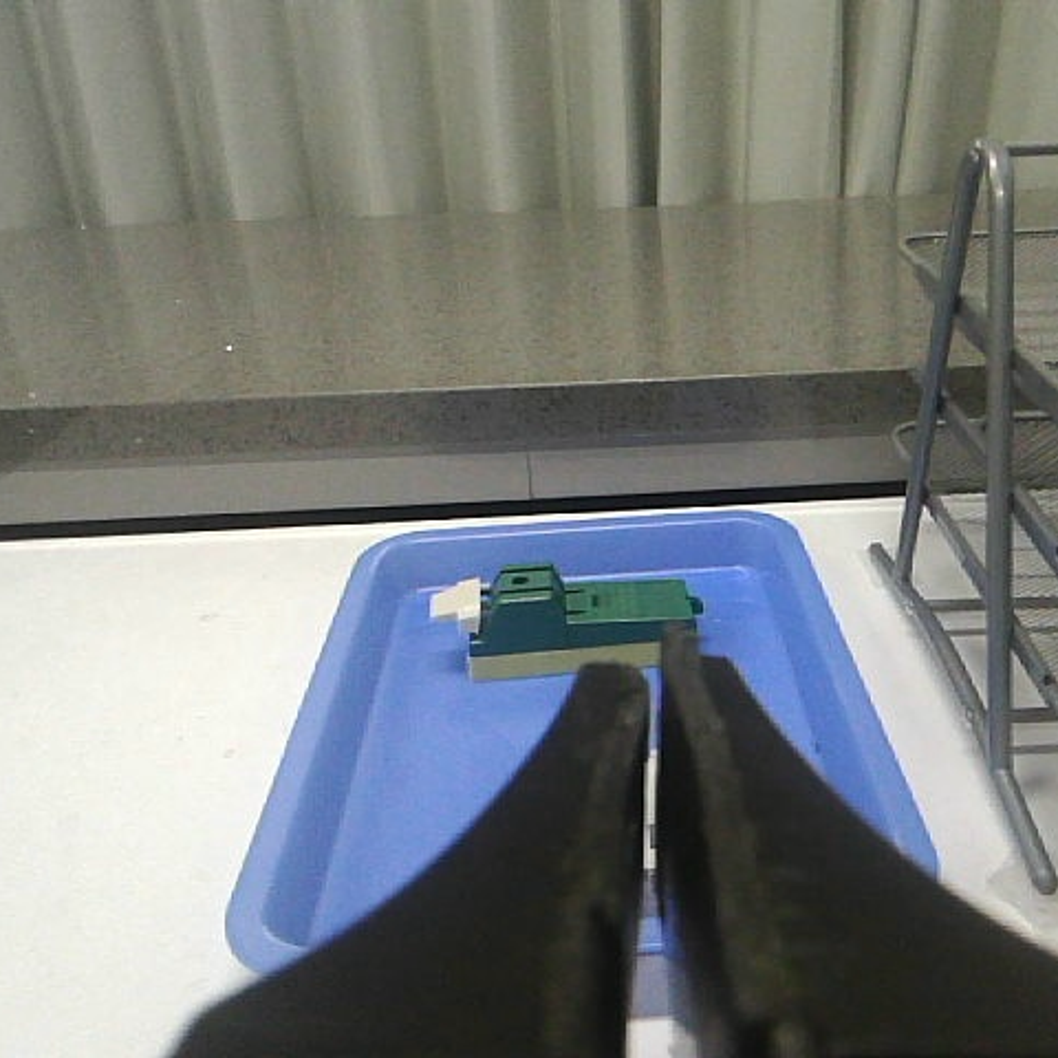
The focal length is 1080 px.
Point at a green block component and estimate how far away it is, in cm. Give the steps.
Position in the image: (558, 627)
Endpoints: (479, 621), (693, 621)
Span in pixels = 693 − 479 = 214 px
True span ≈ 10.9 cm
Distance from the camera = focal length × true span / span in pixels = 1080 × 10.9 / 214 = 55.0 cm
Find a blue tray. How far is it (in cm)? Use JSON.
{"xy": [402, 748], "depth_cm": 51.4}
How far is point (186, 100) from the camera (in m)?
1.187
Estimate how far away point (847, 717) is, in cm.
47.7
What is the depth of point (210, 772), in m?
0.509
